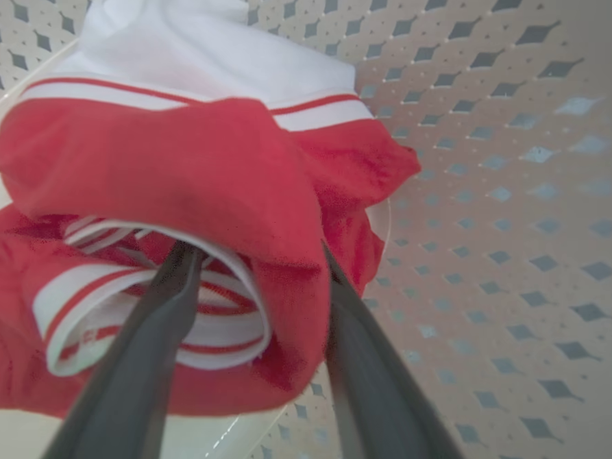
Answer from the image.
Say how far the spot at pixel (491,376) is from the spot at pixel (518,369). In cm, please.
0.8 centimeters

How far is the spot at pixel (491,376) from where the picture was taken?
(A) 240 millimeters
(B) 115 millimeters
(B)

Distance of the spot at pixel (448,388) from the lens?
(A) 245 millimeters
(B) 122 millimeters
(B)

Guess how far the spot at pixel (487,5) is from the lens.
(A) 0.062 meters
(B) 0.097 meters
(B)

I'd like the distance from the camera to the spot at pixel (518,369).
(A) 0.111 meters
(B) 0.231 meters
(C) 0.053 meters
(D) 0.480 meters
(A)

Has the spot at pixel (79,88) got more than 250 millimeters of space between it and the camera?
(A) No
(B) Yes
(A)

